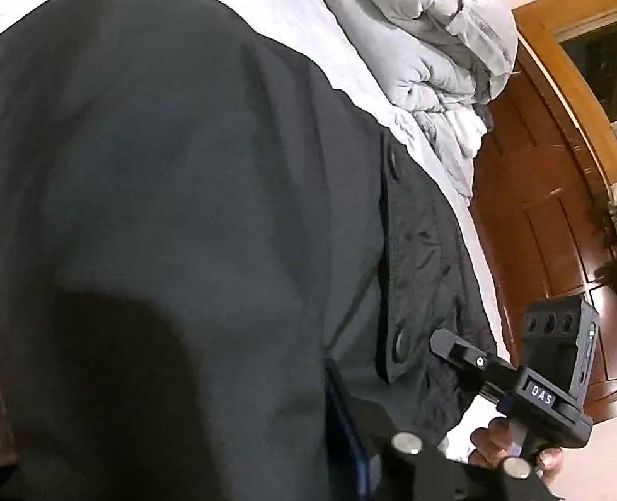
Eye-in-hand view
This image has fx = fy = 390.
What's the depth to the grey duvet located at (413, 14) (centimeters)? Answer: Roughly 76 centimeters from the viewpoint.
Distance from camera: which is greater, the spot at pixel (549, 309) or the spot at pixel (286, 437)? Answer: The spot at pixel (549, 309) is deeper.
Distance, the grey duvet located at (413, 14) to the black padded pants located at (160, 240) (centimeters)? Answer: roughly 92 centimeters
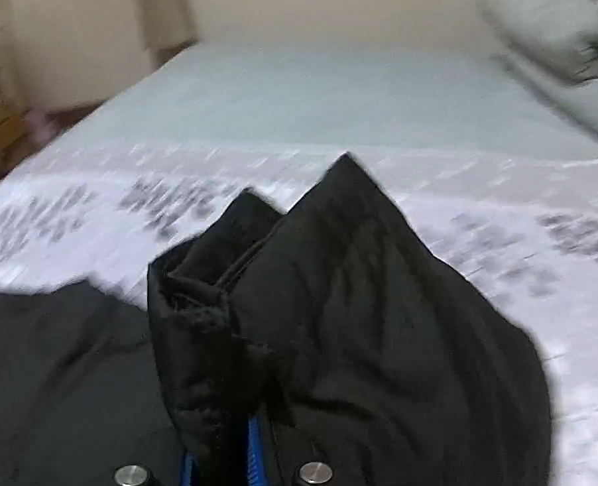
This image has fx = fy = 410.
What's the depth to the spot at pixel (382, 1) (centimeters)? Answer: Roughly 169 centimeters from the viewpoint.
Distance from camera: which is greater, the spot at pixel (359, 6) or the spot at pixel (528, 253)? Answer: The spot at pixel (359, 6) is deeper.
Distance, the spot at pixel (528, 253) to the spot at pixel (333, 14) (centimeters)? Answer: roughly 175 centimeters
